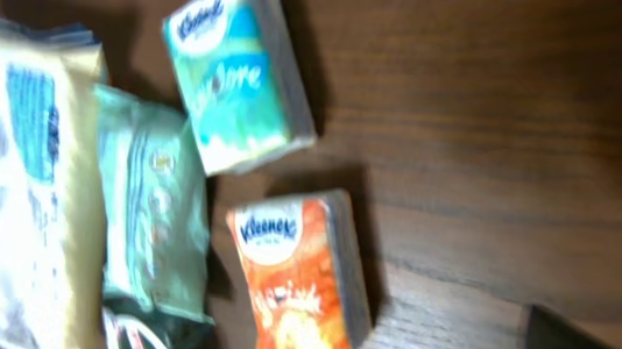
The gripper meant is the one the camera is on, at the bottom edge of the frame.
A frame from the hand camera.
gripper pushed 15 centimetres where it points... still short of the pale green pouch at x=149, y=158?
(A) No
(B) Yes
(A)
Is the snack bag at x=48, y=199 left or right of the robot hand?
(A) left
(B) right
(A)
Distance and direction, both horizontal and vertical, from the gripper's aim to the pale green pouch at x=149, y=158?
(A) 10.2 centimetres right / 1.8 centimetres up
(B) 10.2 centimetres left / 1.8 centimetres up
(B)
At what distance from the camera does the packet at x=291, y=230 appear?
(A) 7.4 centimetres
(B) 10.8 centimetres
(C) 22.9 centimetres
(D) 15.7 centimetres
(D)
